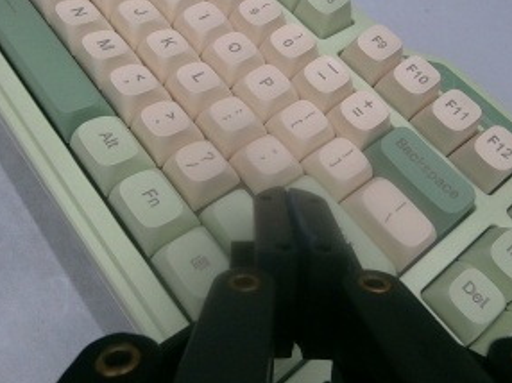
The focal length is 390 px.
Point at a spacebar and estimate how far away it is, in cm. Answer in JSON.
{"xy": [68, 97], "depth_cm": 12.1}
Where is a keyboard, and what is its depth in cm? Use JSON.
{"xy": [179, 102], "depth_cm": 13.0}
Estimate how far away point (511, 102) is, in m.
0.203
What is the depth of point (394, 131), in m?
0.128
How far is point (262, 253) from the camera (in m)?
0.076
